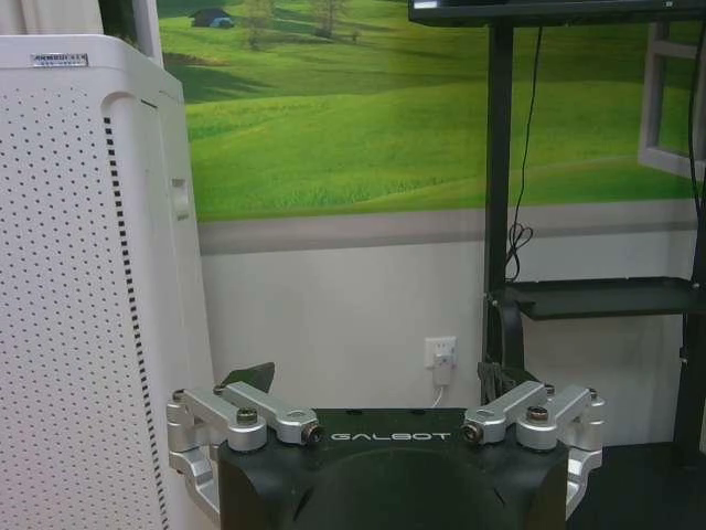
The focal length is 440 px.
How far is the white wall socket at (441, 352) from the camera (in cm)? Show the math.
Physical span ≈ 8.3 cm
Edges: (425, 352), (456, 352)
Span in the image = 456 − 425 = 31 px
Depth = focal length × physical span ÷ span in the image = 440 × 8.3 ÷ 31 = 117.8 cm
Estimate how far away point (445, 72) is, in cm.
103.3
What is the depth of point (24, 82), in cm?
55.7
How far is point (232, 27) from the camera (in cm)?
98.9
